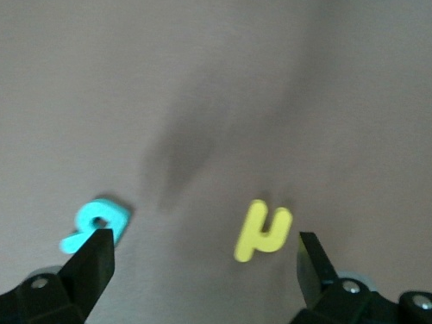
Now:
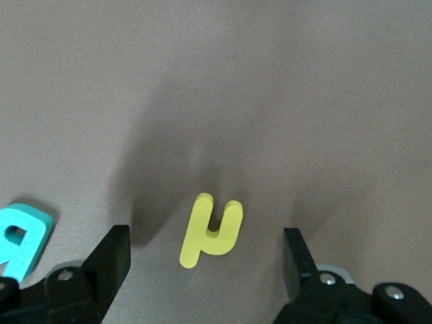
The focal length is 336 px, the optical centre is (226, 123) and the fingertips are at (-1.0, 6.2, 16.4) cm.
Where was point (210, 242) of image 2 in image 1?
[261, 241]
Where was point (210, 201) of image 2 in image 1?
[263, 206]
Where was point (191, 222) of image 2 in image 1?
[246, 223]
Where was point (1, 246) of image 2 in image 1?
[87, 233]
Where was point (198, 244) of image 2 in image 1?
[251, 242]
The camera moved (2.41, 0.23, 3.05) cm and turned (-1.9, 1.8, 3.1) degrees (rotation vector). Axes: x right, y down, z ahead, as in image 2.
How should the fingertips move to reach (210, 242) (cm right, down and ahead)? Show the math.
Same point in image 1: (261, 241)
Lens distortion: small
Without the rotation = (261, 241) rotated by (1.9, -1.8, -3.1) degrees = (256, 227)
Parallax in x = 256 - 210 = 46 px
Pixels from centre = 256 - 226 = 30 px
Depth = (focal length * move right - pixels from centre * move ahead) / parallax = (336 * 2.41 - 30 * 3.05) / 46 = (809.76 - 91.5) / 46 = 718.26 / 46 = 15.6 cm
Right of the camera = (x - centre x) * depth / focal length = (210 - 226) * 15.6 / 336 = -0.7 cm
Down from the camera = (y - centre y) * depth / focal length = (242 - 123) * 15.6 / 336 = 5.5 cm
Offset = (right, down, depth) - fingertips = (-0.7, 5.5, 15.6) - (-1.0, 6.2, 16.4) = (0.3, -0.7, -0.8) cm
If I closed now, would that point be between the fingertips? yes
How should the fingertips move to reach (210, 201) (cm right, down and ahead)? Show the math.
Same point in image 1: (263, 206)
Lens distortion: small
Without the rotation = (263, 206) rotated by (1.9, -1.8, -3.1) degrees = (256, 192)
Parallax in x = 256 - 210 = 46 px
Pixels from centre = 256 - 226 = 30 px
Depth = (focal length * move right - pixels from centre * move ahead) / parallax = (336 * 2.41 - 30 * 3.05) / 46 = (809.76 - 91.5) / 46 = 718.26 / 46 = 15.6 cm
Right of the camera = (x - centre x) * depth / focal length = (210 - 226) * 15.6 / 336 = -0.7 cm
Down from the camera = (y - centre y) * depth / focal length = (201 - 123) * 15.6 / 336 = 3.6 cm
Offset = (right, down, depth) - fingertips = (-0.7, 3.6, 15.6) - (-1.0, 6.2, 16.4) = (0.3, -2.6, -0.8) cm
If I closed now, would that point be between the fingertips? no
